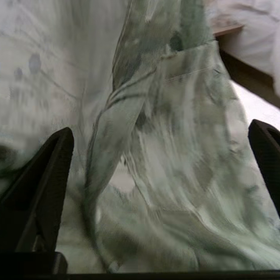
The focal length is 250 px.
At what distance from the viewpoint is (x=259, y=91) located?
1370 millimetres

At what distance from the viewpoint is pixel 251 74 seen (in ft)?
4.567

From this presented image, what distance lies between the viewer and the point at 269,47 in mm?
1141

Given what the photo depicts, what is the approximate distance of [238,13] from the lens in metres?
1.291

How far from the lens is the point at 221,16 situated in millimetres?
1427

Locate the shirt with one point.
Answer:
(185, 156)

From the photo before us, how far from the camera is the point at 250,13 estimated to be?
3.956ft

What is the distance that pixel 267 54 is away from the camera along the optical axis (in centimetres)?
116.6
